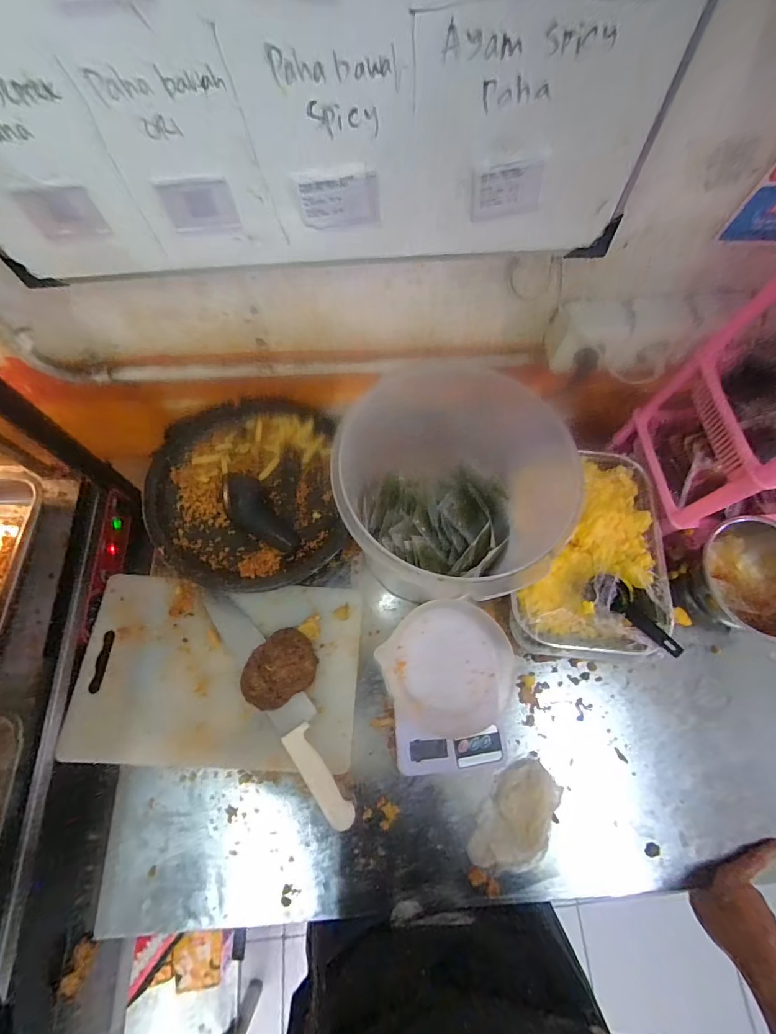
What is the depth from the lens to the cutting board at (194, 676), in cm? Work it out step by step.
Opposite edges: (78, 670), (356, 689)
Actual size across the view ≈ 36.4 cm
Size in the image = sqrt((356 - 78)^2 + (689 - 670)^2) = 279 px
Focal length ≈ 420 px
Distance = focal length * actual size / size in the image = 420 * 36.4 / 279 = 54.8 cm
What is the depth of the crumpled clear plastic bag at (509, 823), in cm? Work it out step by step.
Opposite edges: (538, 759), (495, 875)
Actual size across the view ≈ 15.1 cm
Size in the image = sqrt((538 - 495)^2 + (875 - 759)^2) = 124 px
Distance = focal length * actual size / size in the image = 420 * 15.1 / 124 = 51.1 cm
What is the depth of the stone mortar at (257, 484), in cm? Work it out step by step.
Opposite edges: (143, 515), (340, 516)
Actual size across the view ≈ 28.6 cm
Size in the image = sqrt((340 - 143)^2 + (516 - 515)^2) = 197 px
Distance = focal length * actual size / size in the image = 420 * 28.6 / 197 = 61.0 cm
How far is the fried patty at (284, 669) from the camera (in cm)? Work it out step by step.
Opposite edges: (241, 693), (313, 646)
Actual size across the view ≈ 11.0 cm
Size in the image = sqrt((313 - 241)^2 + (693 - 646)^2) = 86 px
Distance = focal length * actual size / size in the image = 420 * 11.0 / 86 = 53.7 cm
